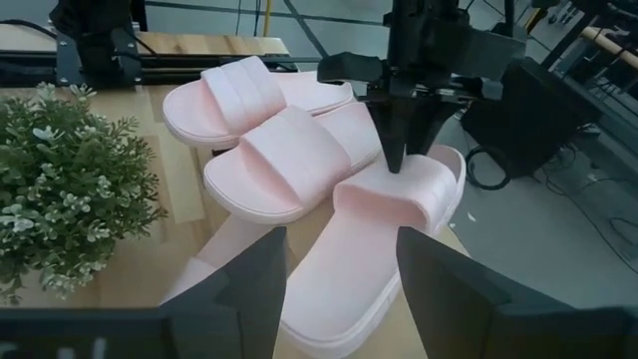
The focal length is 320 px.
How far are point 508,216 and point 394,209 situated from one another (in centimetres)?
201.7

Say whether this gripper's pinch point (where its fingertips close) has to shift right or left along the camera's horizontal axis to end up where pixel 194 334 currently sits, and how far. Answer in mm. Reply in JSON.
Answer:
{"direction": "left", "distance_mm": 25}

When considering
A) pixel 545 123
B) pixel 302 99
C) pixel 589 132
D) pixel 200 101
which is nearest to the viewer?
pixel 200 101

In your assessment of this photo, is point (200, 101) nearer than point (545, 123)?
Yes

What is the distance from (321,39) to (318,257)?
109.68 inches

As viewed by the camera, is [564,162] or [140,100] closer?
[140,100]

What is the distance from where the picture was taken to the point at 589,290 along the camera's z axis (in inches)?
69.36

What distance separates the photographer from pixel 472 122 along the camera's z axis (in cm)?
242.9

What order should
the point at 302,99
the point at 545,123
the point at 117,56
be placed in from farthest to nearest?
the point at 545,123 > the point at 117,56 > the point at 302,99

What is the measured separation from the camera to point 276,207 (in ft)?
1.005

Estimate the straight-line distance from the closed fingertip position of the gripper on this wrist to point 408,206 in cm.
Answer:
19.0

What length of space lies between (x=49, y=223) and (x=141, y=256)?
6.94 inches

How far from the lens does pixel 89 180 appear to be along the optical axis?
25.6 cm

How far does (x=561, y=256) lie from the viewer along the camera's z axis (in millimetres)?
1876

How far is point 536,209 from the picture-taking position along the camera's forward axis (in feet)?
6.843

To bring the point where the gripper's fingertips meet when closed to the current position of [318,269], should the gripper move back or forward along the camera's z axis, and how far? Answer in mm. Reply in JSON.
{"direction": "forward", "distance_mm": 167}

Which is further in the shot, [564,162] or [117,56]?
[564,162]

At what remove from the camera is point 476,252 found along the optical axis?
1.728 m

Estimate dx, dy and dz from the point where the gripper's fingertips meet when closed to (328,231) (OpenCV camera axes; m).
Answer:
(0.000, 0.029, 0.199)

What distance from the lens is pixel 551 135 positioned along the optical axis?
78.01 inches

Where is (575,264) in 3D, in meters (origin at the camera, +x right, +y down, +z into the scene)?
(1.501, 0.481, 1.864)

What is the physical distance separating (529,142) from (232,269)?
97.50 inches

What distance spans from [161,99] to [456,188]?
1.735 ft

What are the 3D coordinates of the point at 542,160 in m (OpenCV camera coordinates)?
(1.448, -0.139, 2.063)

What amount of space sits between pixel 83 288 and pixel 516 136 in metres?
2.436

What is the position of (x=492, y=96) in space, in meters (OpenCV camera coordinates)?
(0.170, -0.083, 0.312)

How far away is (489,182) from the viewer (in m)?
2.125
